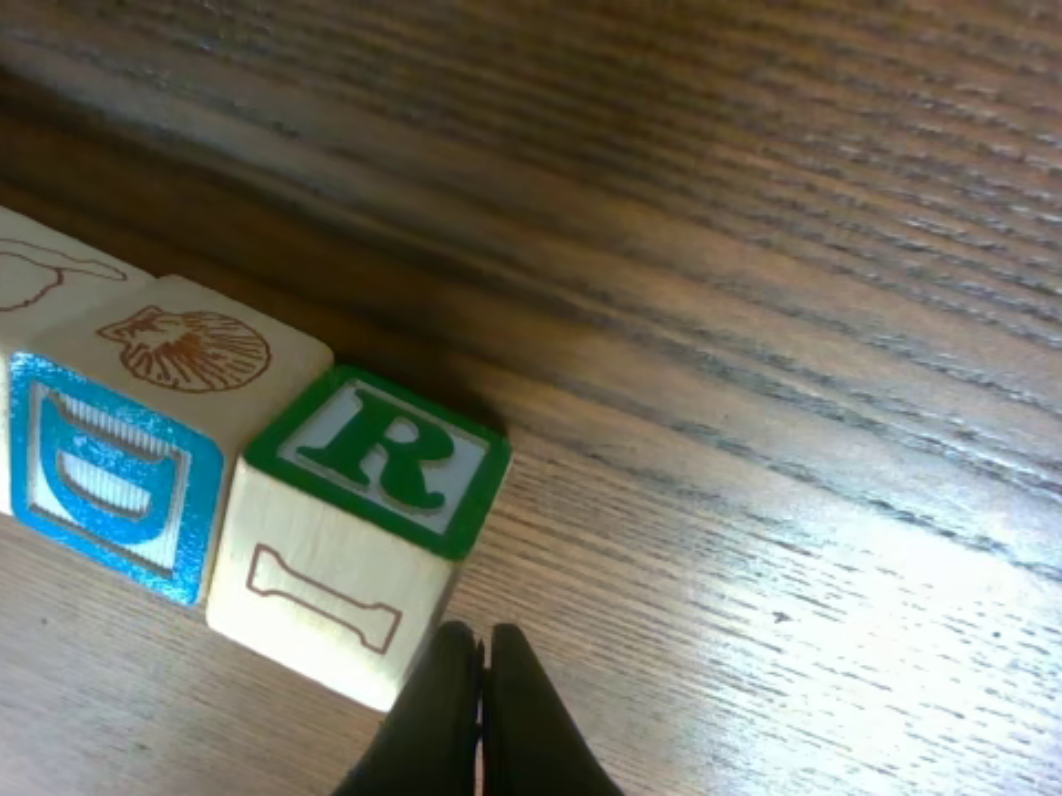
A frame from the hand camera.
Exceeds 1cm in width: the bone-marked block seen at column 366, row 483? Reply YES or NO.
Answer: YES
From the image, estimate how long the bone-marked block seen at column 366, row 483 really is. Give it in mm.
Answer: It's about 41mm long.
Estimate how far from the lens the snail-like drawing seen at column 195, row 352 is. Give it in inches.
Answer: Looks like 3.7in.
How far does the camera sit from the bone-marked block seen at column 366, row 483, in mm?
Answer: Around 88mm.
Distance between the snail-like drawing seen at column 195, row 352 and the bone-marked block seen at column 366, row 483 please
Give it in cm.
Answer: I get 3.0cm.
